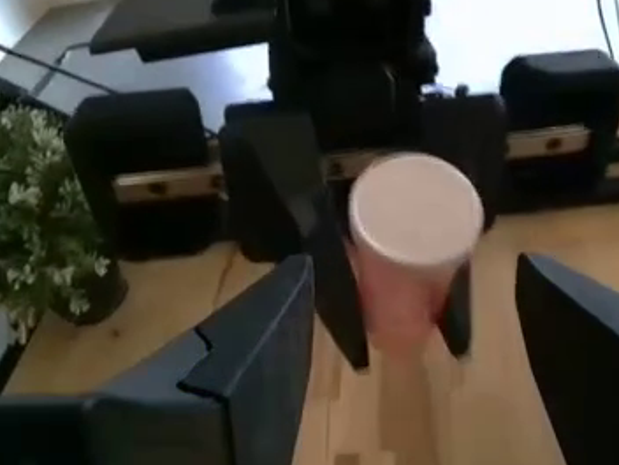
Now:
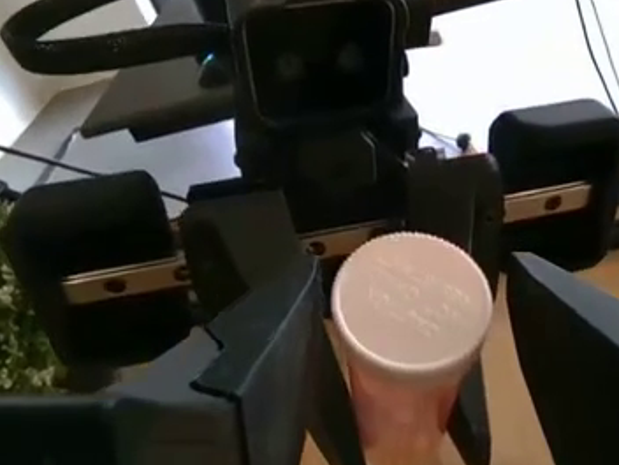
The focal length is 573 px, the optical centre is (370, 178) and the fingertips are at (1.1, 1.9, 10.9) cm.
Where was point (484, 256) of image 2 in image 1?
[485, 186]
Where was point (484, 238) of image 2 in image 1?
[487, 172]
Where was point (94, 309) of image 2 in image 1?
[138, 207]
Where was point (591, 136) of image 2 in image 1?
[596, 85]
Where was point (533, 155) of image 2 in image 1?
[540, 99]
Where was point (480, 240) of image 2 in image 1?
[484, 173]
